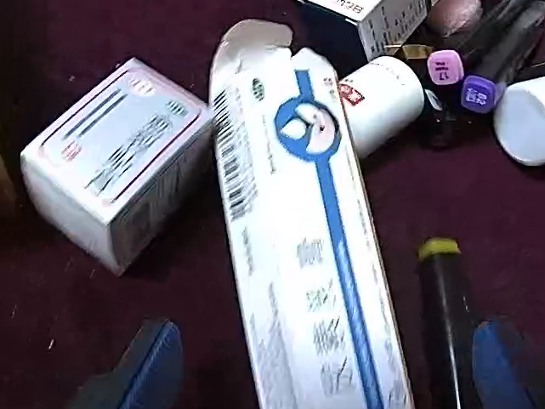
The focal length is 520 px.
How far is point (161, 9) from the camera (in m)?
0.211
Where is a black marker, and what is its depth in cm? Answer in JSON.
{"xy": [447, 349], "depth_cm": 15.6}
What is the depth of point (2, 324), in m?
0.131
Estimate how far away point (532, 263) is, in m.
0.197
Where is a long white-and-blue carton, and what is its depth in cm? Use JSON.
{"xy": [320, 273], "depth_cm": 13.6}
